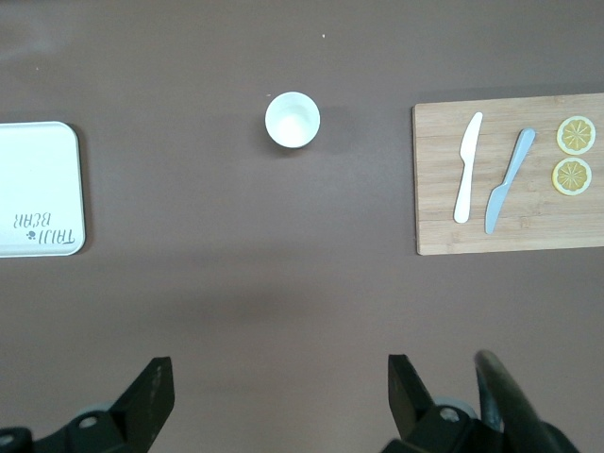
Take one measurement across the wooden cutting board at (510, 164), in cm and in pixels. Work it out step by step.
Real size ≈ 23.6 cm
Edges: (507, 99), (514, 249)
Size in pixels = sqrt((514 - 507)^2 + (249 - 99)^2) = 150 px
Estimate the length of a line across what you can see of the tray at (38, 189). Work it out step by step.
Real size ≈ 22.3 cm
Edges: (42, 122), (42, 256)
Size in pixels = 256 - 122 = 134 px
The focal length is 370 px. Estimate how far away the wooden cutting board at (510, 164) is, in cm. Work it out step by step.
Depth = focal length * real size / size in pixels = 370 * 23.6 / 150 = 58.2 cm
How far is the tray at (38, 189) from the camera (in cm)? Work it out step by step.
Depth = focal length * real size / size in pixels = 370 * 22.3 / 134 = 61.6 cm
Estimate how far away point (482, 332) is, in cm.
60.1
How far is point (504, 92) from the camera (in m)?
0.57
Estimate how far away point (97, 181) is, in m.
0.60
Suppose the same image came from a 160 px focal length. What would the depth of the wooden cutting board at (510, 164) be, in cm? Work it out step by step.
Depth = focal length * real size / size in pixels = 160 * 23.6 / 150 = 25.2 cm
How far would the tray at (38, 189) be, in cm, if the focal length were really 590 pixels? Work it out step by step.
Depth = focal length * real size / size in pixels = 590 * 22.3 / 134 = 98.2 cm
